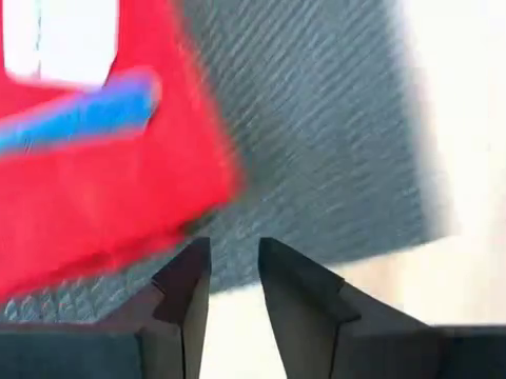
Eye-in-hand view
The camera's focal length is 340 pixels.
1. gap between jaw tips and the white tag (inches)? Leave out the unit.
4.1
